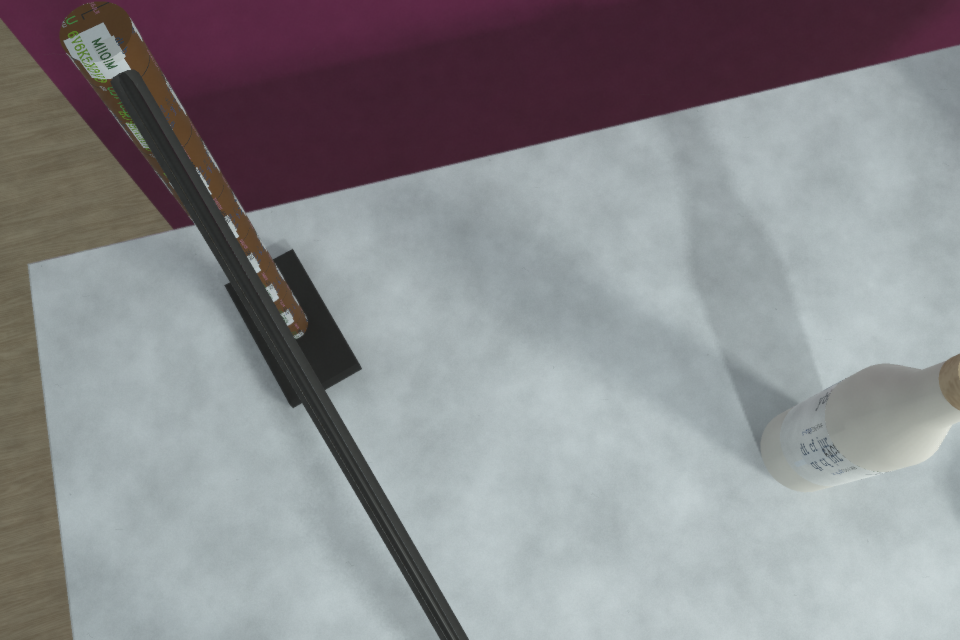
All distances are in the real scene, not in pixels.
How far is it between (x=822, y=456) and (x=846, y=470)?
16mm

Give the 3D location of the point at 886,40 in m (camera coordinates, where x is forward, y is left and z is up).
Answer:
(1.232, -0.596, 0.410)

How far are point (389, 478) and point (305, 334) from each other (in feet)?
0.400

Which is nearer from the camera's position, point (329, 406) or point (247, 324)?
point (329, 406)

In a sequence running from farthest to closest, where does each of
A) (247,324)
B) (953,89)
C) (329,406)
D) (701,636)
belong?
(953,89)
(247,324)
(701,636)
(329,406)

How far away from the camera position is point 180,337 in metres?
0.631

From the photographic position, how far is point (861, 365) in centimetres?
63.4

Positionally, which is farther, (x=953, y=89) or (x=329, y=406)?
(x=953, y=89)

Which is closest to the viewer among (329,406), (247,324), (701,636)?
(329,406)

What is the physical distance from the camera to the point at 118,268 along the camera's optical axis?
64.7 centimetres

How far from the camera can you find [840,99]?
70.3 cm

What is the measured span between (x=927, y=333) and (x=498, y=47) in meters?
0.577

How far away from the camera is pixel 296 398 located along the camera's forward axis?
0.604 metres

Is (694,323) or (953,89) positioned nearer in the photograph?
(694,323)

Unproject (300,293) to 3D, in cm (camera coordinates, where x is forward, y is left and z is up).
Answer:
(62.7, 13.4, 2.0)

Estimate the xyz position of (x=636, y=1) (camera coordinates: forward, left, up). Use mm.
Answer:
(978, -182, 370)

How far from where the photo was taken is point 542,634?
573 millimetres

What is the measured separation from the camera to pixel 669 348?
0.635 meters

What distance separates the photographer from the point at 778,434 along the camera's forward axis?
1.903ft

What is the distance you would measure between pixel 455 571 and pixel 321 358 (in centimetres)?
17.9

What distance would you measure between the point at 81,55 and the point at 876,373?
423 mm

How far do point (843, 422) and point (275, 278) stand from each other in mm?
346

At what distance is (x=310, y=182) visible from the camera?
46.11 inches
